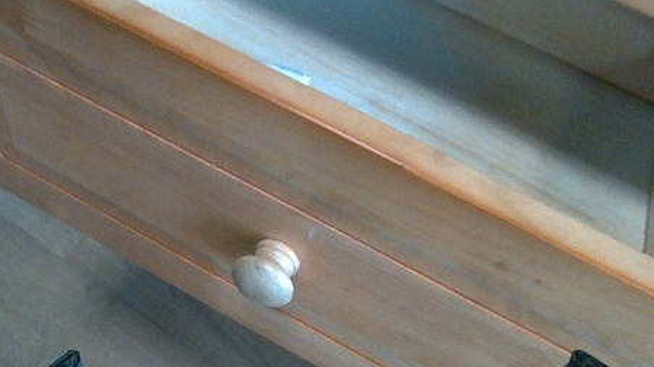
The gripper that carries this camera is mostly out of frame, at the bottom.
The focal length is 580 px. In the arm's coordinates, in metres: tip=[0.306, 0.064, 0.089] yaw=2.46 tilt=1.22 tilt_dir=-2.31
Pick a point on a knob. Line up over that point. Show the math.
Knob: pixel (267, 274)
Spot straight below the gripper: below the picture
Offset right in the picture ≈ 0.006 m
Offset up in the picture ≈ 0.078 m
Picture right, in the arm's axes = (cos(yaw), sin(yaw)) = (cos(2.46), sin(2.46)) = (-0.777, 0.630)
Picture up, in the arm's axes = (-sin(yaw), cos(yaw)) = (-0.630, -0.777)
Move = offset right · picture right + offset up · picture up = 0.006 · (-0.777, 0.630) + 0.078 · (-0.630, -0.777) = (-0.054, -0.057) m
Goal = tip + move = (0.306, 0.064) + (-0.054, -0.057) = (0.252, 0.007) m
Length of the move = √((-0.054)² + (-0.057)²) = 0.079 m
Lined up already (within 0.02 m)? 0.079 ≥ 0.02, so no
